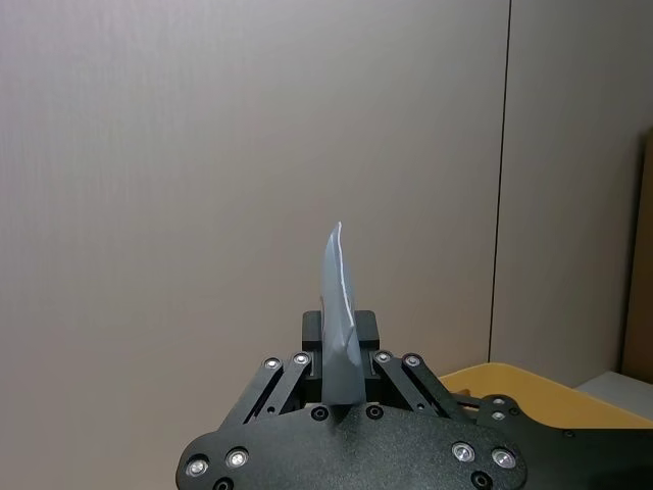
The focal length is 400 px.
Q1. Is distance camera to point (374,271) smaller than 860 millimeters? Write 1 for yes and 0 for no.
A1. 1

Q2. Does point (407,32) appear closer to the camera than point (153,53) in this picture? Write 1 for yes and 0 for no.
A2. 0

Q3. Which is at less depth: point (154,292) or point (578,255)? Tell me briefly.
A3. Point (154,292), by the look of it.

